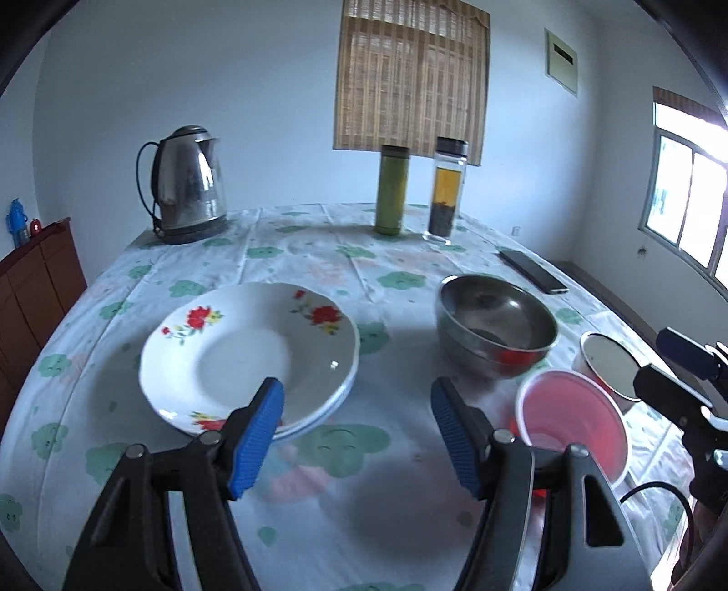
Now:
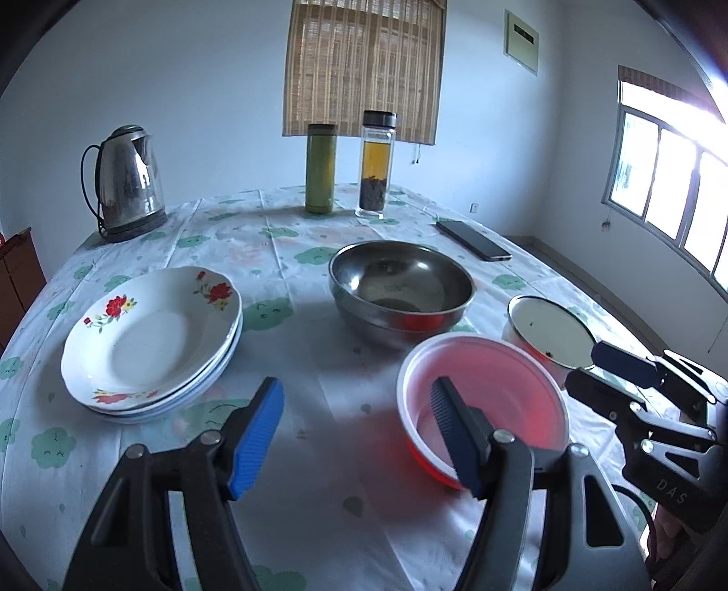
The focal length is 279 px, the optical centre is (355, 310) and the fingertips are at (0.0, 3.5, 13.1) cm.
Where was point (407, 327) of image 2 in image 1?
[506, 360]
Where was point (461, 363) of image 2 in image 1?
[551, 394]
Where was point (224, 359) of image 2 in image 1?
[348, 388]
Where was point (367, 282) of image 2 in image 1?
[467, 315]
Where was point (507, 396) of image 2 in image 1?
[583, 424]
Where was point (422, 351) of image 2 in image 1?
[527, 384]
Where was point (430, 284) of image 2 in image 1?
[519, 321]
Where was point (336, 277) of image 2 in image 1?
[445, 308]
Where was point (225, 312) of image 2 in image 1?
[339, 337]
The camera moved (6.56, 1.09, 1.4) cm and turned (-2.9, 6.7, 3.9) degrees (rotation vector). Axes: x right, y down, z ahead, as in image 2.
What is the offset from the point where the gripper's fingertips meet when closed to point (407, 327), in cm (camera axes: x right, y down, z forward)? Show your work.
In image 1: (506, 360)
Lens distortion: too large to triangulate
Estimated depth: about 20.1 cm
Right of the camera = (x - centre x) * depth / focal length = (407 - 355) * 20.1 / 279 = 3.7 cm
Down from the camera = (y - centre y) * depth / focal length = (327 - 310) * 20.1 / 279 = 1.2 cm
From the fingertips = (right, down, depth) - fingertips = (3.7, 1.2, 20.1) - (0.0, 3.5, 13.1) = (3.7, -2.3, 7.0) cm
Between the fingers? no
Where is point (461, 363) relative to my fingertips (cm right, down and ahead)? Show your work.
In image 1: (551, 394)
Lens distortion: too large to triangulate
Estimated depth: about 18.5 cm
Right of the camera: about 7.5 cm
Down from the camera: about 3.7 cm
From the fingertips = (right, down, depth) - fingertips = (7.5, 3.7, 18.5) - (0.0, 3.5, 13.1) = (7.5, 0.2, 5.4) cm
Between the fingers? no
